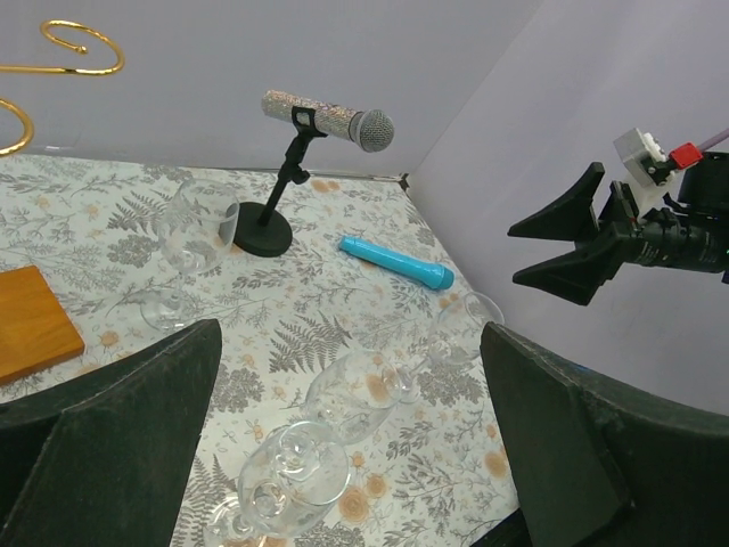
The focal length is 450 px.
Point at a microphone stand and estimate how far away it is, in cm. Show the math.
Location: (264, 234)
Opposite edges: (255, 255), (303, 107)
Span in pixels = sqrt((303 - 255)^2 + (255 - 107)^2) = 156 px
True span: about 24.0 cm
Depth = focal length * true span / span in pixels = 450 * 24.0 / 156 = 69.2 cm
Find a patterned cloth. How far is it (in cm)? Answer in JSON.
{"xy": [431, 479], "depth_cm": 60.6}
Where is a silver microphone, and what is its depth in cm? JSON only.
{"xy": [370, 130], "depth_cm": 53.2}
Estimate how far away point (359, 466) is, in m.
0.567
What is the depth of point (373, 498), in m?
0.548
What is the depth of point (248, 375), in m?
0.573
